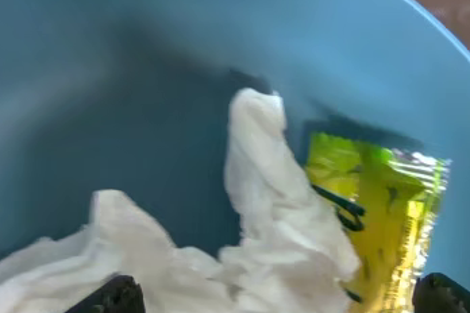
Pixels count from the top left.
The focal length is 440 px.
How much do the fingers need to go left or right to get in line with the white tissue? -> Left by 6 millimetres.
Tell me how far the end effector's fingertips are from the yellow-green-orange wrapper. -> About 46 millimetres.
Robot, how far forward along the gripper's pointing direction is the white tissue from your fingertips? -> About 10 millimetres.
